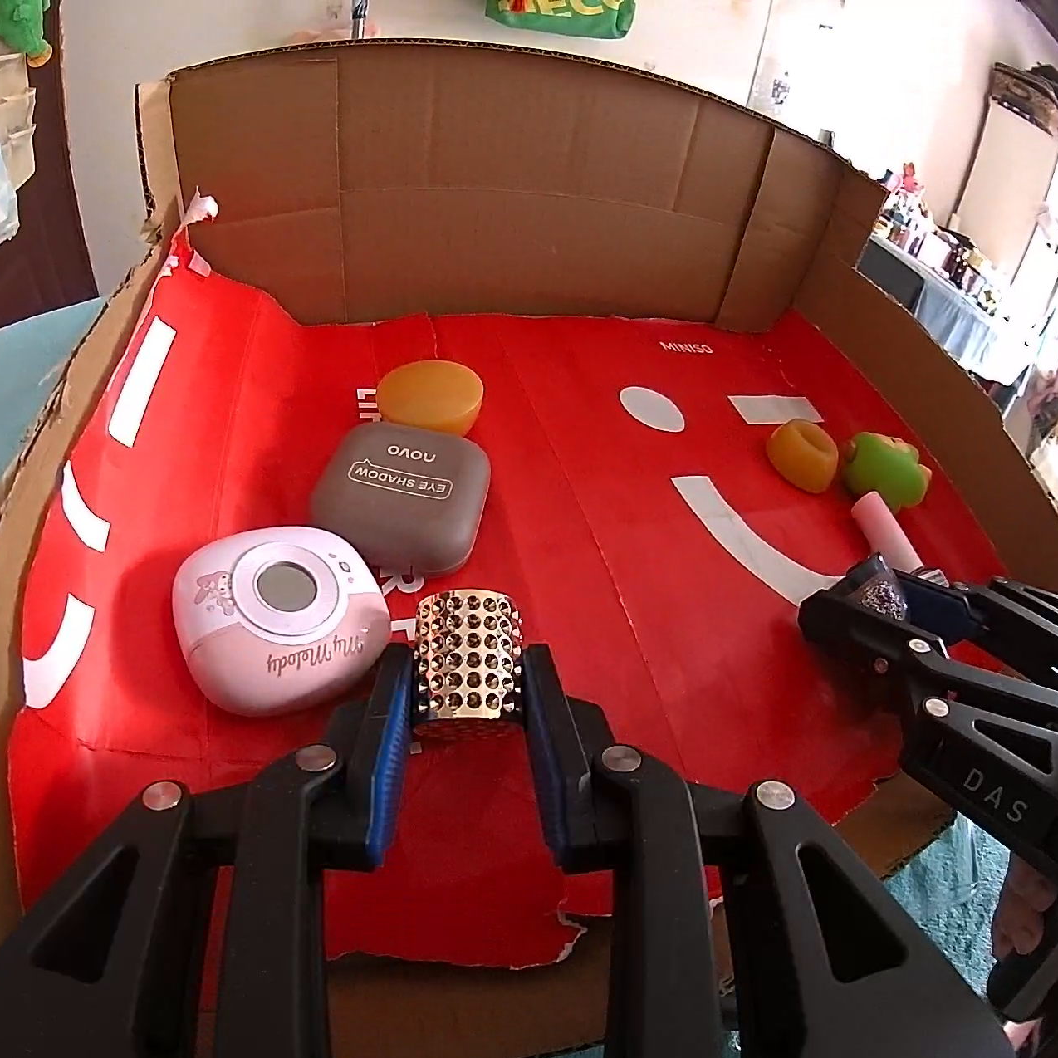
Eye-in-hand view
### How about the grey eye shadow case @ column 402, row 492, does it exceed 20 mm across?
Yep.

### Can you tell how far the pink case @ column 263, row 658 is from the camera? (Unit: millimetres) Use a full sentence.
From the viewpoint of this photo, the pink case @ column 263, row 658 is 100 mm away.

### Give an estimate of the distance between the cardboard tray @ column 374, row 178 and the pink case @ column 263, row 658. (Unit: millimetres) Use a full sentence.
In the real scene, the cardboard tray @ column 374, row 178 and the pink case @ column 263, row 658 are separated by 192 mm, point to point.

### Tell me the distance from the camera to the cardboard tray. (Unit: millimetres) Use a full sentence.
The cardboard tray is at a depth of 177 mm.

